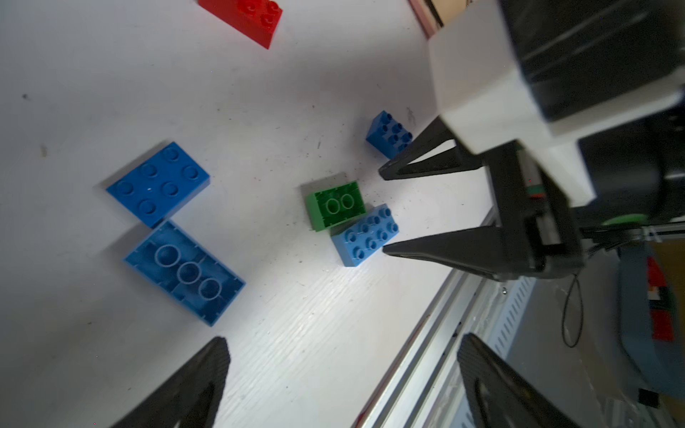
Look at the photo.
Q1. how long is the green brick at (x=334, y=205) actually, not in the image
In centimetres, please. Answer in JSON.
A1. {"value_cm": 5.3}

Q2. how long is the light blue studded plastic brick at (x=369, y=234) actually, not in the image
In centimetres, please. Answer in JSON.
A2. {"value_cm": 6.5}

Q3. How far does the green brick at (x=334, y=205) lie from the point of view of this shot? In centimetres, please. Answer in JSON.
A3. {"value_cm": 21.9}

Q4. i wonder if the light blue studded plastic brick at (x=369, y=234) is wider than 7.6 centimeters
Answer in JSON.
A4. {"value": false}

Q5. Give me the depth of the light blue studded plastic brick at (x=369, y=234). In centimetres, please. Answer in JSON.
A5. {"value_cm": 22.8}

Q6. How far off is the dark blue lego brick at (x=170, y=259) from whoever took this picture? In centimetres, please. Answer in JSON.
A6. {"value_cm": 15.2}

